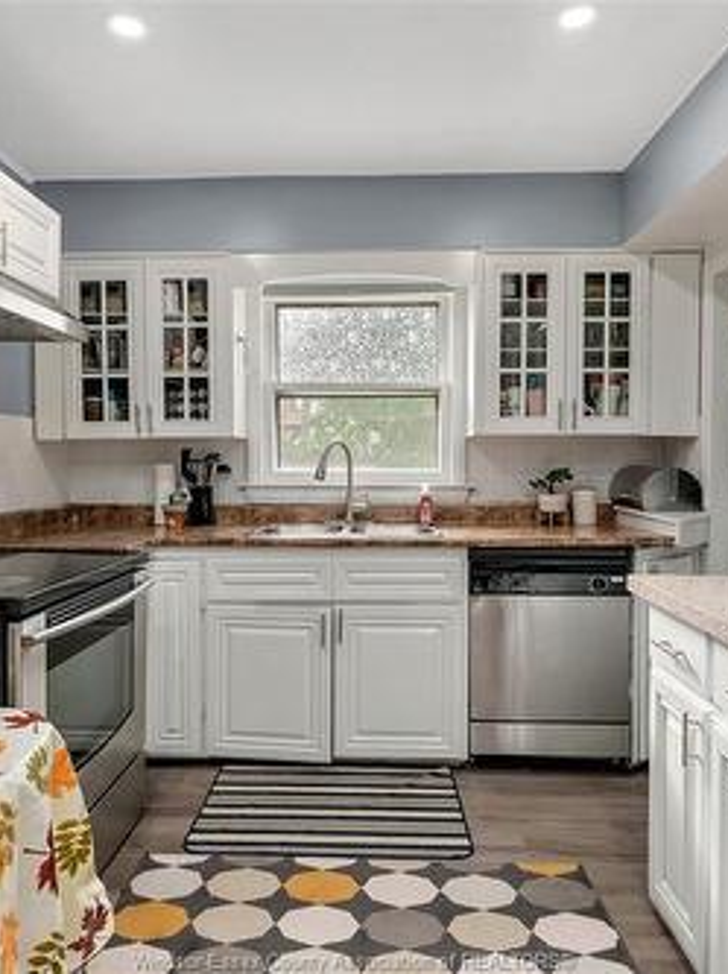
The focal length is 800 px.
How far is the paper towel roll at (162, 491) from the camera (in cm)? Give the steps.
Endpoints: (163, 463), (163, 526)
Real size ≈ 29.1 cm
Apparent size = 526 − 463 = 63 px
Distance from the camera = focal length × real size ÷ apparent size = 800 × 29.1 ÷ 63 = 369.5 cm
